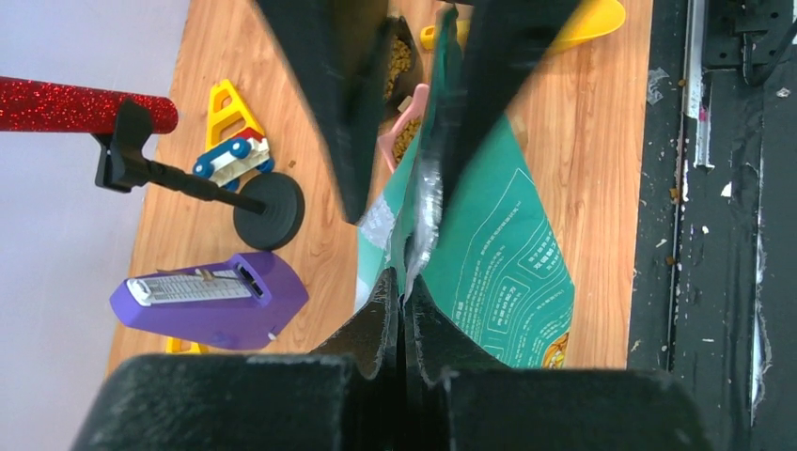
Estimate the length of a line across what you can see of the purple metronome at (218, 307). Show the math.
Actual size ≈ 19.7 cm
Edge pixels: (132, 327), (304, 288)
Size in the image = √((304 − 132)² + (327 − 288)²) = 176 px
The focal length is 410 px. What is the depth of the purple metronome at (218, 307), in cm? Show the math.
Depth = focal length × actual size ÷ size in the image = 410 × 19.7 ÷ 176 = 45.9 cm
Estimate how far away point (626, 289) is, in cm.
40.9
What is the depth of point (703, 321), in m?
0.382
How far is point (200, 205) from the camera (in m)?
0.611
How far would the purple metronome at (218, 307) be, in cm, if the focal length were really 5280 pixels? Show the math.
Depth = focal length × actual size ÷ size in the image = 5280 × 19.7 ÷ 176 = 591.0 cm
